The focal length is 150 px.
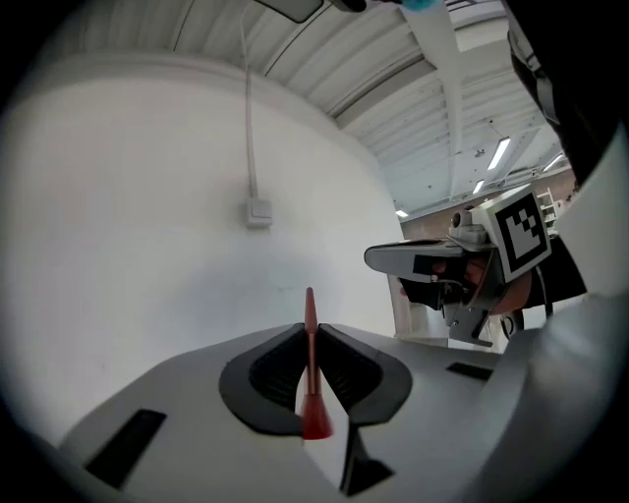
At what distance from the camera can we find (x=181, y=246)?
30.4 centimetres

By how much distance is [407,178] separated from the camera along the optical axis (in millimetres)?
2618

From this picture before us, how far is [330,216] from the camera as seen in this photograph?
0.749 metres

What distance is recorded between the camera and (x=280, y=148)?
607mm

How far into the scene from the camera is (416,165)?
217.5 centimetres

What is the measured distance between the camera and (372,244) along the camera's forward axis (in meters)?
1.047

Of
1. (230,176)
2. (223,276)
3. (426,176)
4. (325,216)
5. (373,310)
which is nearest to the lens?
(223,276)

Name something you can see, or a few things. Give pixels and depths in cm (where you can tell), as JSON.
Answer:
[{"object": "thin cable channel", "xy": [249, 121]}, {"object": "small white box", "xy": [259, 213], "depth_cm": 43.0}, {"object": "ribbed ceiling", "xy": [295, 38]}]

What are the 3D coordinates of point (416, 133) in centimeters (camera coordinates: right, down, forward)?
(139.0, -159.0, 140.6)

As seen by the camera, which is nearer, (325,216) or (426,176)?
(325,216)

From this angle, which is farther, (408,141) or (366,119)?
(408,141)

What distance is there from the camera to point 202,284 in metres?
0.325

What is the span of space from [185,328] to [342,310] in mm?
603

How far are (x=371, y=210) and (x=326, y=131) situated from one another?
75.2cm

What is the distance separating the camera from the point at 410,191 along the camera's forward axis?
10.754ft

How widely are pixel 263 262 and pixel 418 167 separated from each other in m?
3.245

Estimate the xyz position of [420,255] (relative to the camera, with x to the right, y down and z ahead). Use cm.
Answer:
(11.0, 0.4, 13.1)

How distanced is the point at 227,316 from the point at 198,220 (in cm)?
27.4
